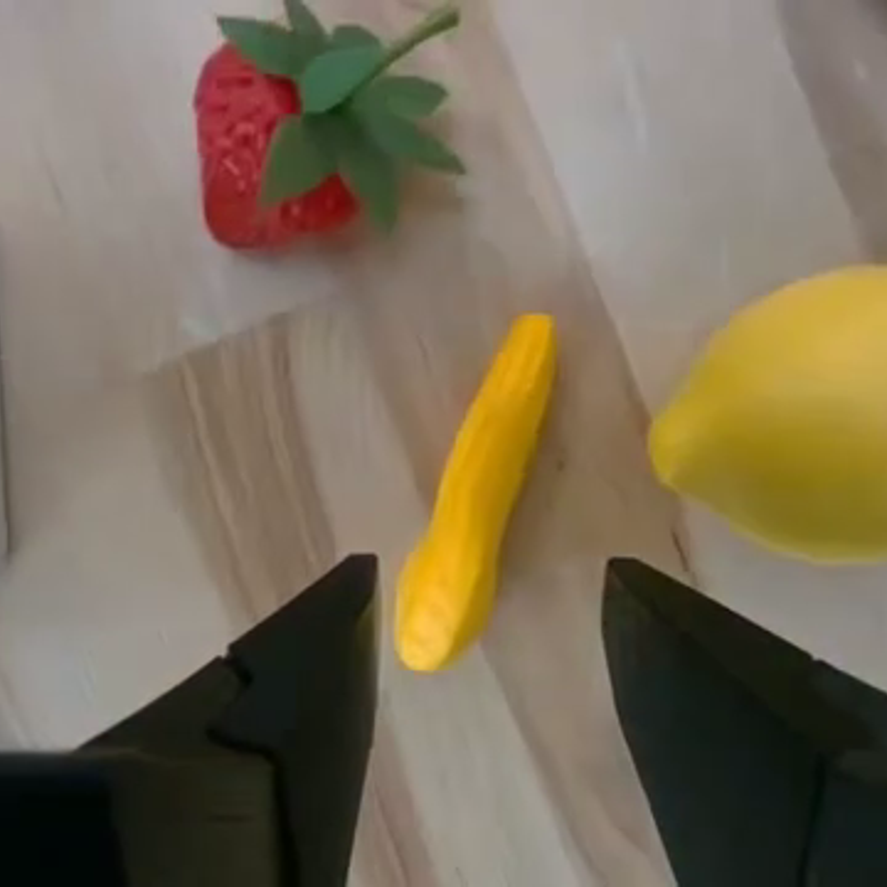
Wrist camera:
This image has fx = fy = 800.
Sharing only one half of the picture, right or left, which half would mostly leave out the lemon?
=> left
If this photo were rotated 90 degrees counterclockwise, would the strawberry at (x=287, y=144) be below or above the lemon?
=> below
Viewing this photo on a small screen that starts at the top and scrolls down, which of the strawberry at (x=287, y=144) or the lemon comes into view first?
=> the strawberry
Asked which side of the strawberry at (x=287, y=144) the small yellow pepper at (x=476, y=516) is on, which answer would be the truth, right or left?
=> right
